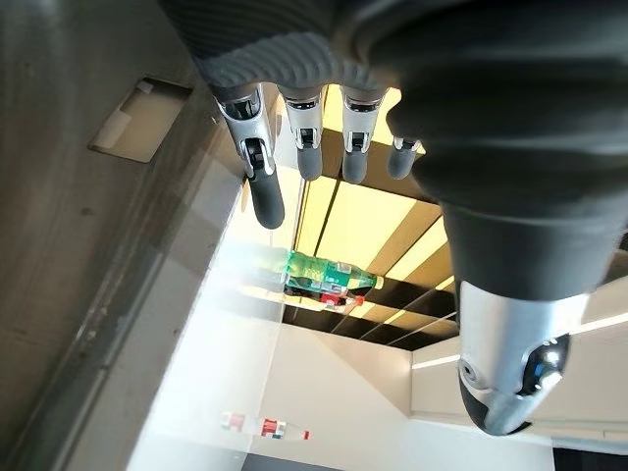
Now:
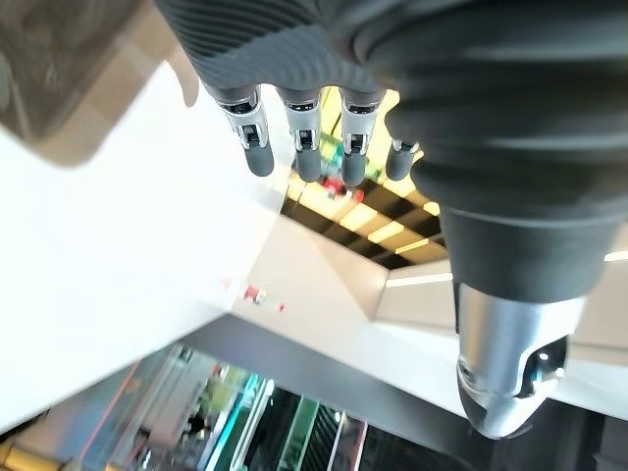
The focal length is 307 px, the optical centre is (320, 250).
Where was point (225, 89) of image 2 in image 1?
on the gripper
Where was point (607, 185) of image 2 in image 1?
on the gripper
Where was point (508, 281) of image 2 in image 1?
on the gripper
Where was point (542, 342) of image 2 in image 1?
on the gripper
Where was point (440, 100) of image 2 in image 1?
on the gripper
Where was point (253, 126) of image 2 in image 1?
moved
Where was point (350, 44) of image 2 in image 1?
on the gripper
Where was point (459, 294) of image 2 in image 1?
on the gripper
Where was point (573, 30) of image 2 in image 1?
on the gripper
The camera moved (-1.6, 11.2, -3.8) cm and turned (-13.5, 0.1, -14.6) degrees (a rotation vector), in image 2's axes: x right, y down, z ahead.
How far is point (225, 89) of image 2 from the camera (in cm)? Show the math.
In image 1: it moves with the camera, so can't triangulate
Depth by eye ≈ 9.9 cm
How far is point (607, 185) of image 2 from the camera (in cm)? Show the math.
In image 1: it moves with the camera, so can't triangulate
Depth by eye ≈ 5.0 cm
